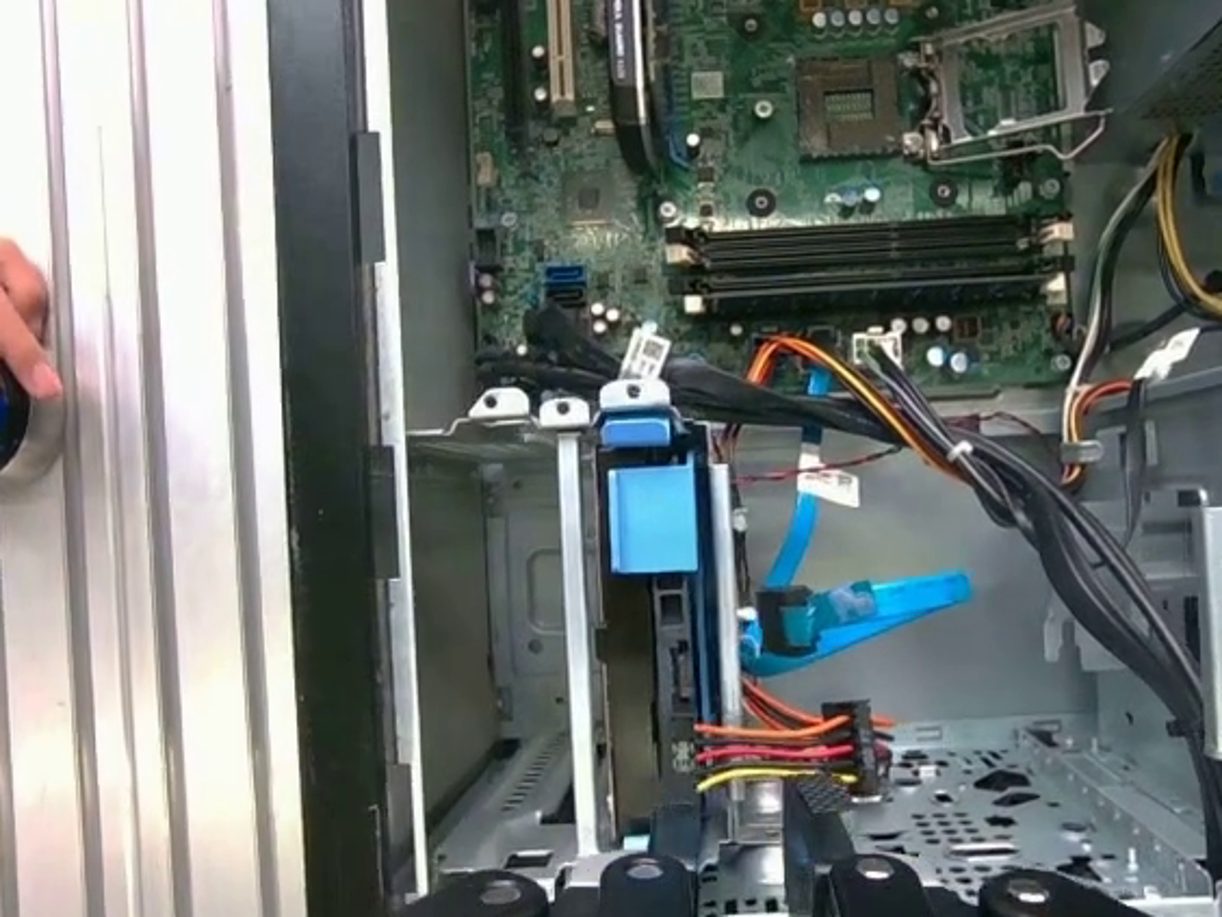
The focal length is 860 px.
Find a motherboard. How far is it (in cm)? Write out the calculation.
Pixel: (733, 148)
Endpoints: (473, 172), (1064, 172)
Size in pixels = 1064 - 473 = 591 px
Actual size ~ 24.3 cm
Distance from the camera = focal length * actual size / size in pixels = 860 * 24.3 / 591 = 35.4 cm
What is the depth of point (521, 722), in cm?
36.7
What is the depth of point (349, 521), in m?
0.200
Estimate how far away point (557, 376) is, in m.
0.301
